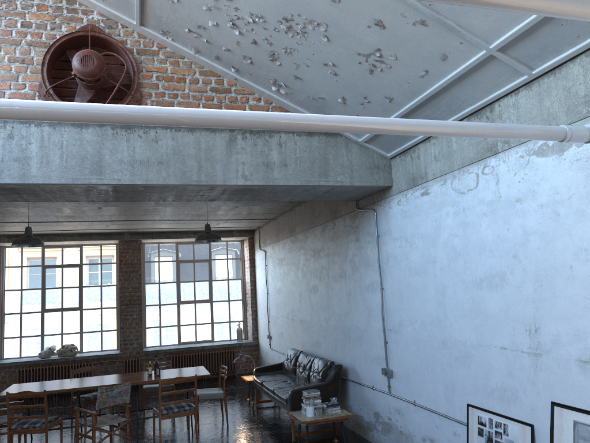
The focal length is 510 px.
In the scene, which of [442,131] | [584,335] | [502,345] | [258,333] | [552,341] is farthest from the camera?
[258,333]

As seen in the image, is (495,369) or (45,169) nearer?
(495,369)

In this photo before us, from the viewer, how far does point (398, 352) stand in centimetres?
639

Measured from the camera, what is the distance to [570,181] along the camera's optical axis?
12.5 ft

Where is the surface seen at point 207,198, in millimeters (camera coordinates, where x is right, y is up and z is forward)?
(-1132, 303, 6624)

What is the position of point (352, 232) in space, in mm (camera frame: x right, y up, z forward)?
(868, -170, 7739)

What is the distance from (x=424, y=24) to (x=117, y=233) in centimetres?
1101

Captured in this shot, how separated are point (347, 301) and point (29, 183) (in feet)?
15.6

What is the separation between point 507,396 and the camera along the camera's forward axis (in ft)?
14.8

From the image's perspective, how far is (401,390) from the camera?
635cm

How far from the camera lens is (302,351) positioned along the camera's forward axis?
9.44 metres

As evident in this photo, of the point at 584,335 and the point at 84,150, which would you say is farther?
the point at 84,150

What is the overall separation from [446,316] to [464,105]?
2.17m

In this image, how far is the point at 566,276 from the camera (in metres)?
3.87

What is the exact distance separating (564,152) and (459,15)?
4.27 feet

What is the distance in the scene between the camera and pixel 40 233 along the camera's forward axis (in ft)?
41.3

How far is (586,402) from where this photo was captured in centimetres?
371

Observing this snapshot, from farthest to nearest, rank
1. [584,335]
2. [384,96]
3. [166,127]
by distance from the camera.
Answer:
1. [166,127]
2. [384,96]
3. [584,335]

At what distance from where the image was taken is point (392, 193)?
21.3 feet

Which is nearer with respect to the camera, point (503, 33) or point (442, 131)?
point (442, 131)

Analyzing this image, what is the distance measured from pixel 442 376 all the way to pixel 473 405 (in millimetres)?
554

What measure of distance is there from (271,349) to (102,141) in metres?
8.29

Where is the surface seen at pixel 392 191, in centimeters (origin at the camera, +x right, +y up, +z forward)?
(124, 39, 651)
